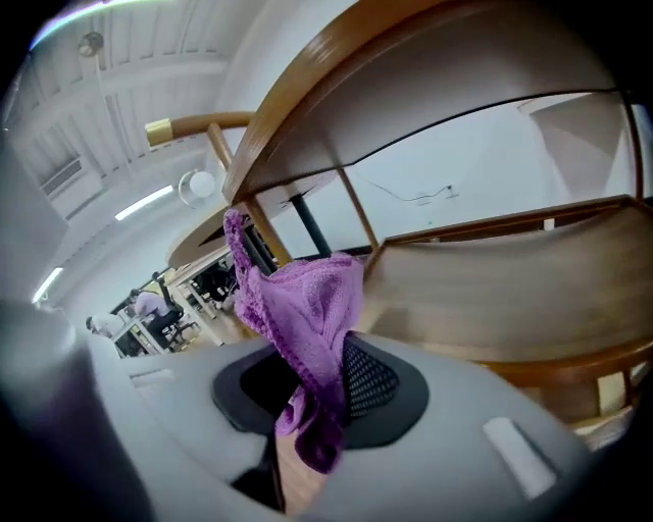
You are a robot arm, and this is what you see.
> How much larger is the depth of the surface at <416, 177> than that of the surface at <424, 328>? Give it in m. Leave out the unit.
0.689
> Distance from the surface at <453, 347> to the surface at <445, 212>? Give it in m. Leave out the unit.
1.049
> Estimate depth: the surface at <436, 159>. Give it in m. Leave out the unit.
0.700
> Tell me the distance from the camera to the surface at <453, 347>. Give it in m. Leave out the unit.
0.111
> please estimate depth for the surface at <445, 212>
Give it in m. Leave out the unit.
0.837
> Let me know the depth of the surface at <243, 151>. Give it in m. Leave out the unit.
0.088
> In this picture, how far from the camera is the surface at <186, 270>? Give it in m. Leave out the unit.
1.017
